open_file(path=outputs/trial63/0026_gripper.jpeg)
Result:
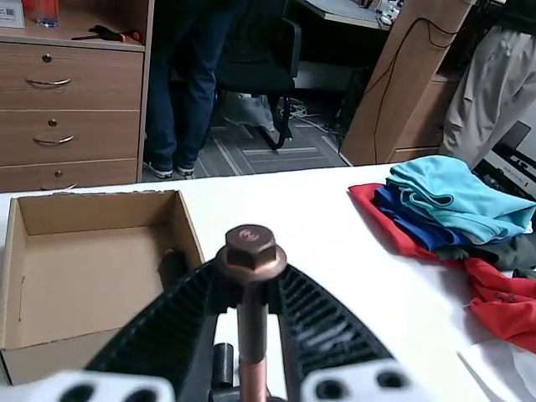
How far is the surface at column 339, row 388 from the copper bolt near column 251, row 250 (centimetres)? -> 4.9 cm
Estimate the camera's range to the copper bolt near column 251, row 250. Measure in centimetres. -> 11.5 cm
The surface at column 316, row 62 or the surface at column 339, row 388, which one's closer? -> the surface at column 339, row 388
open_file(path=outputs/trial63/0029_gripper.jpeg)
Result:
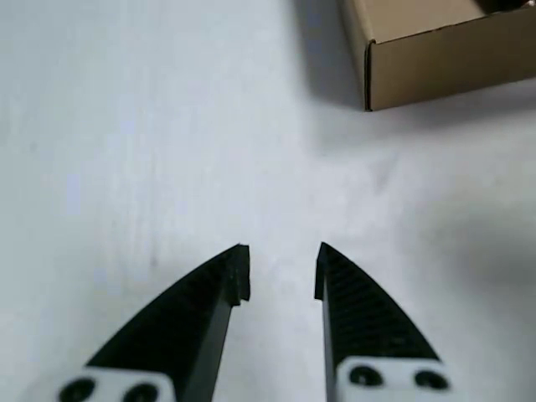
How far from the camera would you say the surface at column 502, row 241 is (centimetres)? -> 16.5 cm
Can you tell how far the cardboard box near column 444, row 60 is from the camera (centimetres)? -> 17.6 cm
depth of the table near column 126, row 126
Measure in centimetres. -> 24.7 cm
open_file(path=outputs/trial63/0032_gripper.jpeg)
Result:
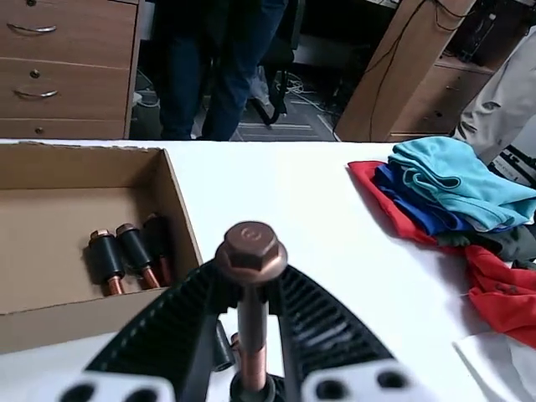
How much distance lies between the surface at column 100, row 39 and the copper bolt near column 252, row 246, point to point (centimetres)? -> 110.4 cm
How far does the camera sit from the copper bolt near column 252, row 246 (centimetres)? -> 11.7 cm
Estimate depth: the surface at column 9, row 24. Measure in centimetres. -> 90.3 cm
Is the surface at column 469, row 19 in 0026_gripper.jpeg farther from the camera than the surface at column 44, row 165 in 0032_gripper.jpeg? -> yes
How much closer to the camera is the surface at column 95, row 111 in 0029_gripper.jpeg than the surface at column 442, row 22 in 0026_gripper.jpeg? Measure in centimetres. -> 136.5 cm
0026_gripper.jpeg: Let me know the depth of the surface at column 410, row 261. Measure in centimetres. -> 49.4 cm
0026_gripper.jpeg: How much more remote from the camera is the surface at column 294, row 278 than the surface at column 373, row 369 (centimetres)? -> 3.9 cm
